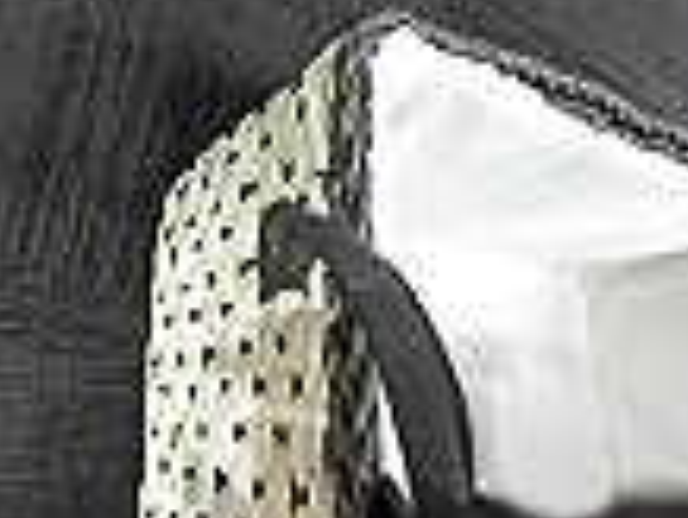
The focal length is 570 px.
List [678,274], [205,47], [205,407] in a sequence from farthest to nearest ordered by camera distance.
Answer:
[678,274] → [205,47] → [205,407]

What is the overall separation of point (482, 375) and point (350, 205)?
291 millimetres

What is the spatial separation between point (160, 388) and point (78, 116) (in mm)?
150

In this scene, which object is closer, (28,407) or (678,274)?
(28,407)

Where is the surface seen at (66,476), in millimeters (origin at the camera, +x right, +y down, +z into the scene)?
(-145, 114, 285)

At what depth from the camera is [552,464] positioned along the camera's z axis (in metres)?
0.457

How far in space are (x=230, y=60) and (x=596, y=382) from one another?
0.389 m

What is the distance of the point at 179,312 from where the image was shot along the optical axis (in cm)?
27.0

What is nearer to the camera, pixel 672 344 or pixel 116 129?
pixel 116 129

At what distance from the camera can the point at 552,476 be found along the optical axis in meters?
0.455

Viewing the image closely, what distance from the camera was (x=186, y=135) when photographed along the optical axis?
32.6 cm

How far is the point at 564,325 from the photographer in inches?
18.91

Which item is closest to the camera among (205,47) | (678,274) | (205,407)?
(205,407)

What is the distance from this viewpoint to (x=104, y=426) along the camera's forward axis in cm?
29.6

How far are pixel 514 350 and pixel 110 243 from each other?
30.9 centimetres

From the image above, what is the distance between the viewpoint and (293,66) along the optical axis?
371 millimetres

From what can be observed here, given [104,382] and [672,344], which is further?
[672,344]

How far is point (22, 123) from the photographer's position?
275 mm

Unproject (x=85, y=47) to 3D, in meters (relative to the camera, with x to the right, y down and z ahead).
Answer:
(-0.139, -0.114, 0.294)

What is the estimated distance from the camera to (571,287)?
48.8 cm

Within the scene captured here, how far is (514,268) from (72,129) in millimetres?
330

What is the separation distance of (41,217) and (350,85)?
18.6 centimetres

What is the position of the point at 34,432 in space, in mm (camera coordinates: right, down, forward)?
(-157, 89, 276)
